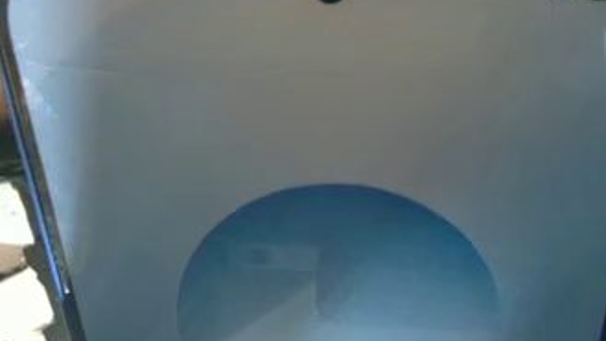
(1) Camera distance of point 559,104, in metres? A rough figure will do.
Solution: 0.06 m
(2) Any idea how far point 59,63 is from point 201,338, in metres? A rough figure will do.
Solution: 0.04 m
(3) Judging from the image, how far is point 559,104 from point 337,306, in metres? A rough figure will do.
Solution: 0.04 m
